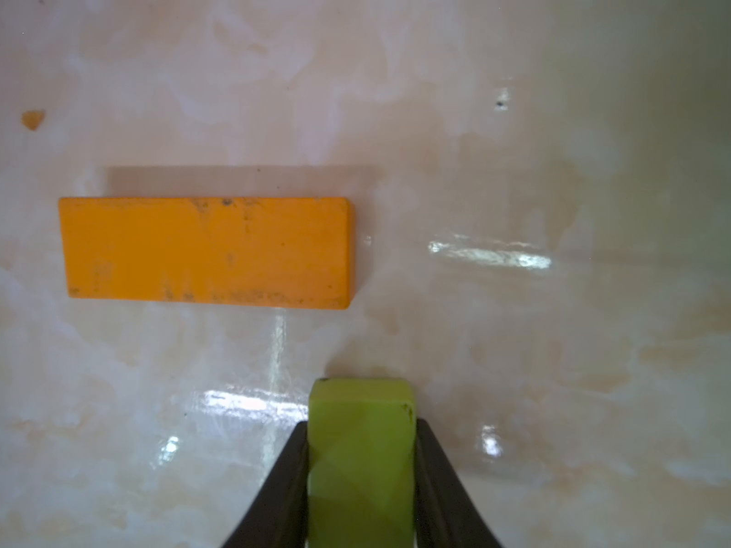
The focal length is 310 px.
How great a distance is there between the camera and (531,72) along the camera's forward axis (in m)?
0.088

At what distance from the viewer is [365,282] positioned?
0.323 ft

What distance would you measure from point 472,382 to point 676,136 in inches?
3.40

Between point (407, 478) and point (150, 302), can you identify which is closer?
point (407, 478)

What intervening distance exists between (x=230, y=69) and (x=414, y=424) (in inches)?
4.42

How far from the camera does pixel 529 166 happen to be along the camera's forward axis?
0.091 m

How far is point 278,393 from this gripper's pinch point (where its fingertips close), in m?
0.031

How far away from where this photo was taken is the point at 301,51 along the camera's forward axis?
91 millimetres

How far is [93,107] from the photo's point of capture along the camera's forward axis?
98 mm

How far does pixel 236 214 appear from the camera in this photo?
0.277ft

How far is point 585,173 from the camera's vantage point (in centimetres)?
9.0

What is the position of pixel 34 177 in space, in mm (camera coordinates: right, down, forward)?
(-116, -31, 102)

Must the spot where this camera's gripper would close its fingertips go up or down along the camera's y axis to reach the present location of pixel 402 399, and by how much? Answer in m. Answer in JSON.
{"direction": "up", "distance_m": 0.017}

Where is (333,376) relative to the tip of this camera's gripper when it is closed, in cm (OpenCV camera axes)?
(-0.8, -1.7, 0.8)

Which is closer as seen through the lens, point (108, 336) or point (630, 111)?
point (630, 111)

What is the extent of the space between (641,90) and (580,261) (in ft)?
0.150

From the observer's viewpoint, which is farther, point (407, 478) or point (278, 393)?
point (278, 393)

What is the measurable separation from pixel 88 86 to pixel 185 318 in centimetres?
7.8

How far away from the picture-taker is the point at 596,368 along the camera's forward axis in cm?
9.7

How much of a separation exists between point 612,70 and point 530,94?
22 millimetres

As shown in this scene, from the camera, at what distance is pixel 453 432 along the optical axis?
0.103 meters

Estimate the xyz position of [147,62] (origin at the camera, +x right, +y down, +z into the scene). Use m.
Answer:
(-0.070, -0.064, 0.095)

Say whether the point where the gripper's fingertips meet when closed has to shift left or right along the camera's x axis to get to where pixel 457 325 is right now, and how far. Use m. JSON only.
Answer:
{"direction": "right", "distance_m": 0.032}

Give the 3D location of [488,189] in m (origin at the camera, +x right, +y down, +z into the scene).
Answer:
(0.036, -0.023, 0.092)

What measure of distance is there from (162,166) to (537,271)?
0.124 metres
